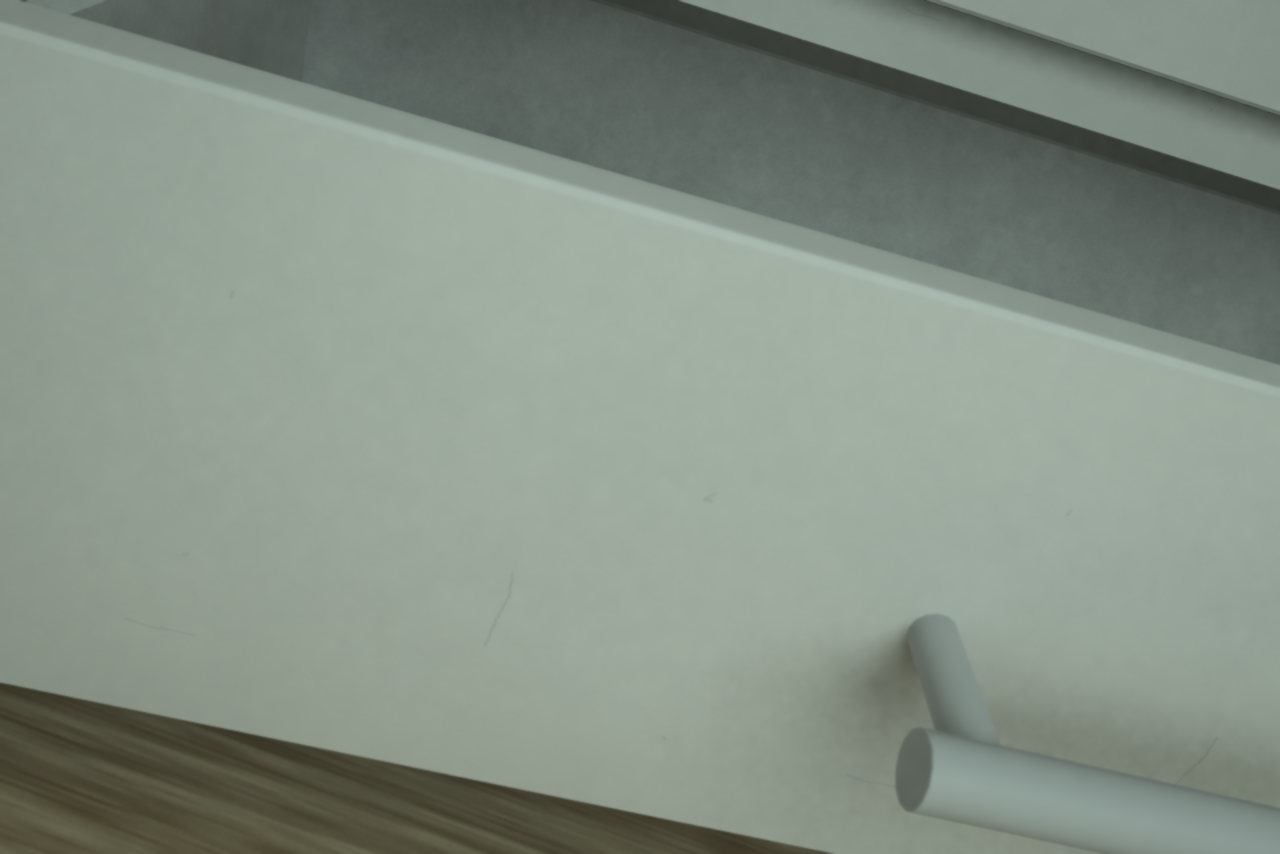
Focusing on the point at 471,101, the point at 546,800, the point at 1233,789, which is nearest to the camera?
the point at 1233,789

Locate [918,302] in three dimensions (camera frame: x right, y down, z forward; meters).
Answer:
(0.036, -0.016, 0.141)

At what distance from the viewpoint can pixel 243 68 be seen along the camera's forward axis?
13.6 centimetres

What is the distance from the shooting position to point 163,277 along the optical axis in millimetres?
140

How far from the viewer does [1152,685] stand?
175 mm

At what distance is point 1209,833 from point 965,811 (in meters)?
0.034

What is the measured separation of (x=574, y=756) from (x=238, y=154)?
4.36 inches

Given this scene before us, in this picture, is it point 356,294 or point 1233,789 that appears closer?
point 356,294

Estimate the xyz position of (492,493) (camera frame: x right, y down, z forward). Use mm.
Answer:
(-22, 10, 157)

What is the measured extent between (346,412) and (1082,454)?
0.104 metres

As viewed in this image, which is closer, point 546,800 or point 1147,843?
point 1147,843

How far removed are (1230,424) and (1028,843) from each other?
0.089 m

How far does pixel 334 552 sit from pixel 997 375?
3.92 inches

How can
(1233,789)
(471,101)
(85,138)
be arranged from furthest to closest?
(471,101)
(1233,789)
(85,138)

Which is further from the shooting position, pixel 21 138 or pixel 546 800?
pixel 546 800

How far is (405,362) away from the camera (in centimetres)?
14.6

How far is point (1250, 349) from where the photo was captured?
1.400 feet

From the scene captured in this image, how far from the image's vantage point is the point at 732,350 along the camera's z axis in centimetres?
14.5

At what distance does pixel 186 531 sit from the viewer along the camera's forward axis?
16.1 cm

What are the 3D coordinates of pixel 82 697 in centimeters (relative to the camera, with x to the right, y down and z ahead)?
(-9.2, 4.5, 17.8)

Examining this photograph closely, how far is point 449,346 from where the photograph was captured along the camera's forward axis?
0.145m

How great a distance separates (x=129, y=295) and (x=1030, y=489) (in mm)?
127

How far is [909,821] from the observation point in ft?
0.630
